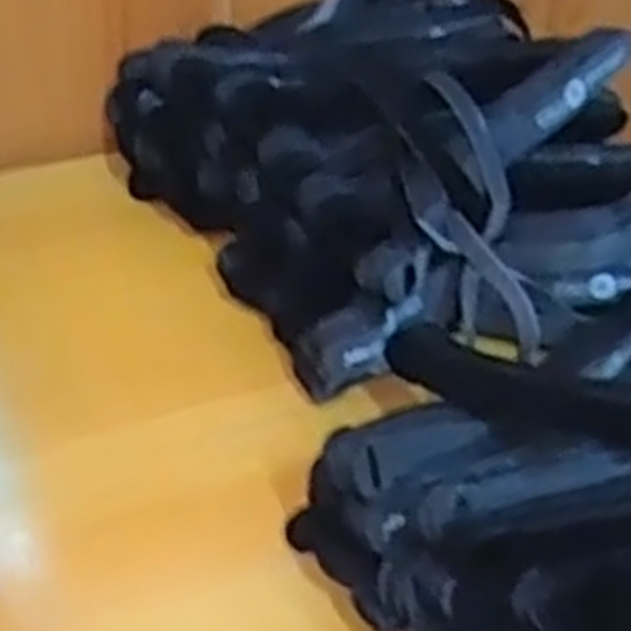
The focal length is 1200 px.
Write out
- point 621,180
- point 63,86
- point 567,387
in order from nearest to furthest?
point 567,387, point 621,180, point 63,86

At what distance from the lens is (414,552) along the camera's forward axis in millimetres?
485

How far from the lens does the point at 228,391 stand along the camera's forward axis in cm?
61.5

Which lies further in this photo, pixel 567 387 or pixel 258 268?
pixel 258 268

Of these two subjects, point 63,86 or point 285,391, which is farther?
point 63,86

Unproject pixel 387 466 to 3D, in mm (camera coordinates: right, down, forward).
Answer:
(32, 68, 540)

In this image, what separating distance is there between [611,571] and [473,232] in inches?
7.25

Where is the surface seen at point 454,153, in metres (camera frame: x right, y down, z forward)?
(0.068, -0.079, 0.595)

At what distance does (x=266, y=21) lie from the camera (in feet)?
2.294

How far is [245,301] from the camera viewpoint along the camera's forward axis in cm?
63.7

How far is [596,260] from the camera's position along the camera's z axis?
59.8cm

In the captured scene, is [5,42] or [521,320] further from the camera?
[5,42]

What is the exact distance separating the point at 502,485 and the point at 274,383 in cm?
16.8

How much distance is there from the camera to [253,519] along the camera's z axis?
0.563m

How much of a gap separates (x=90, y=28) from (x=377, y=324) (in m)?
0.239

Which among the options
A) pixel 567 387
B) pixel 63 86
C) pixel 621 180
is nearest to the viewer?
pixel 567 387

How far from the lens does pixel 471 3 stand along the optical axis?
707mm

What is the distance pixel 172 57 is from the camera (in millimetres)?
641

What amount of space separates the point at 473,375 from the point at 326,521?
0.090 m

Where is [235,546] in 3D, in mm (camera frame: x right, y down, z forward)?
(-38, 108, 555)

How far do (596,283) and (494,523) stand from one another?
18.9cm

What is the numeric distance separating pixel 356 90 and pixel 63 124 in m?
0.191

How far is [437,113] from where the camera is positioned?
598 mm
